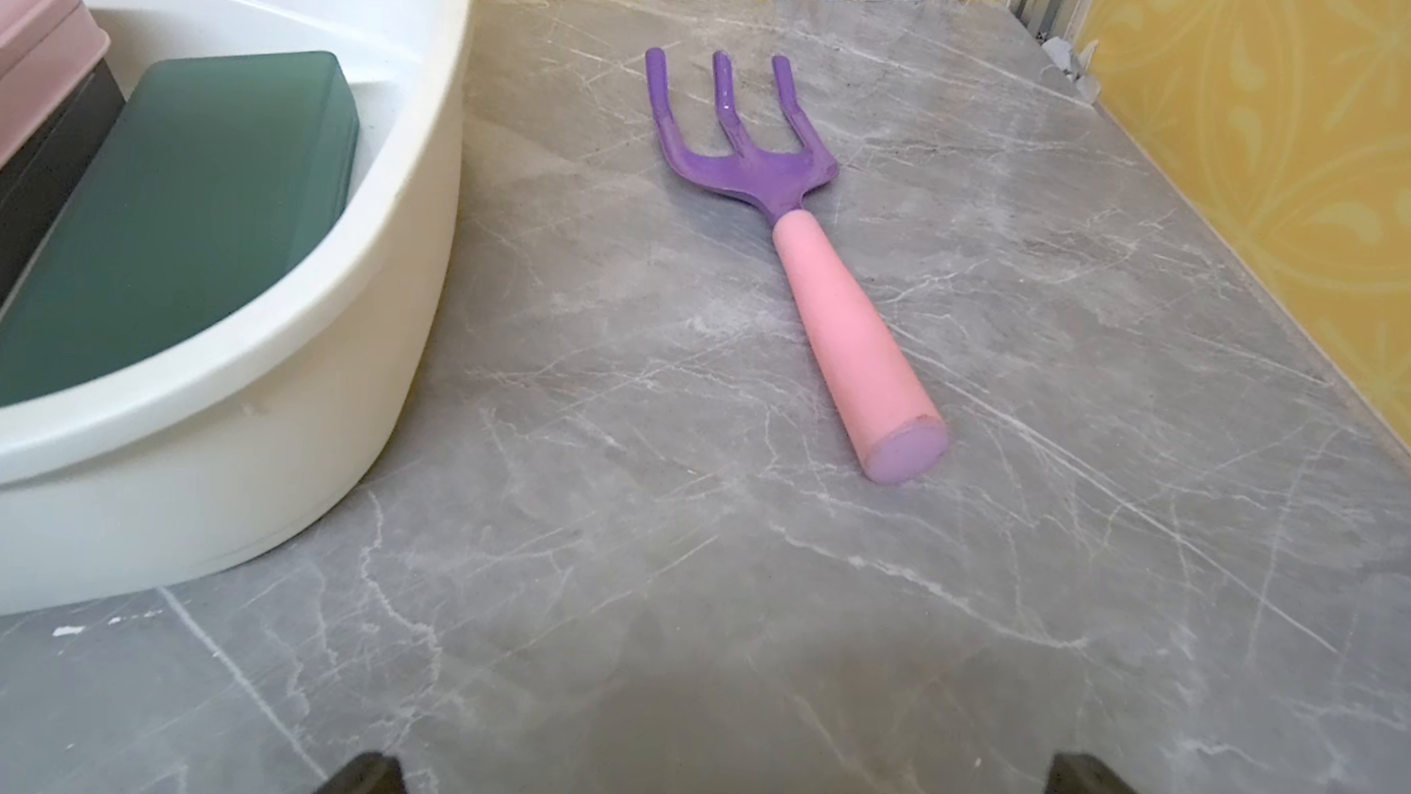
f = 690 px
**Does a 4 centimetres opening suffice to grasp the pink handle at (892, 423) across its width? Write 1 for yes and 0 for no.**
1

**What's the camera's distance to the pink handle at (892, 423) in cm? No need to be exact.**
approx. 19 centimetres

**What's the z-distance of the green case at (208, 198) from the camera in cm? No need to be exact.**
approx. 22 centimetres

